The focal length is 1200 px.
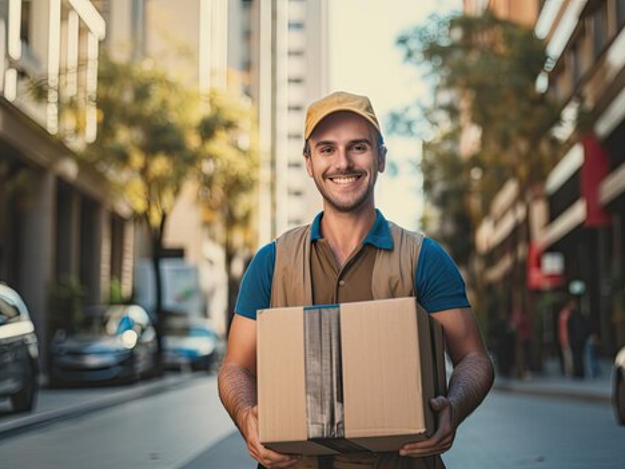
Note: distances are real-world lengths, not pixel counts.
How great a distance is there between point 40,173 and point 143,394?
1100 centimetres

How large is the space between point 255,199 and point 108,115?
13597 mm

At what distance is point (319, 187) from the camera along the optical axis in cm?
321

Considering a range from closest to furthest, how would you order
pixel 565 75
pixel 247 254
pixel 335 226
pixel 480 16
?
pixel 335 226 < pixel 480 16 < pixel 565 75 < pixel 247 254

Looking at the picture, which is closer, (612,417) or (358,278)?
(358,278)

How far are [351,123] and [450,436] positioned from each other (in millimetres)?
867

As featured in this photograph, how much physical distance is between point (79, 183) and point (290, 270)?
33745 millimetres

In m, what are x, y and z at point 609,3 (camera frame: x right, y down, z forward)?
(8.15, -6.34, 32.81)

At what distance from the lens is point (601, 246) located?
123 feet

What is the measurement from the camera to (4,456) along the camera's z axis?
1191 cm

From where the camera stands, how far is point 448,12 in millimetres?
31092

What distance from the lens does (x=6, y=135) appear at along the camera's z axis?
27442mm

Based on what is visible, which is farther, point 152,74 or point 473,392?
point 152,74

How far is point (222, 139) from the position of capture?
36.7 meters

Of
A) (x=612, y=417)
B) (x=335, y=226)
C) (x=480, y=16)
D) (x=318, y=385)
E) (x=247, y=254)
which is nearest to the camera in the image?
(x=318, y=385)

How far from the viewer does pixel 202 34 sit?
62.8 meters

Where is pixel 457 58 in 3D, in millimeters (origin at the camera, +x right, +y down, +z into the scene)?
(3732, -4541, 30900)

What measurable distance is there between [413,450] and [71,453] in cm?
983

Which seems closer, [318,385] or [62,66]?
[318,385]

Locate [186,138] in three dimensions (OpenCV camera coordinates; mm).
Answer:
(-3604, -2747, 34423)

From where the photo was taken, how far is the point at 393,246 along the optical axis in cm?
315

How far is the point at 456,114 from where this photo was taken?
32.8 m

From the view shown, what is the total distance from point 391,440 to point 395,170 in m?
34.0
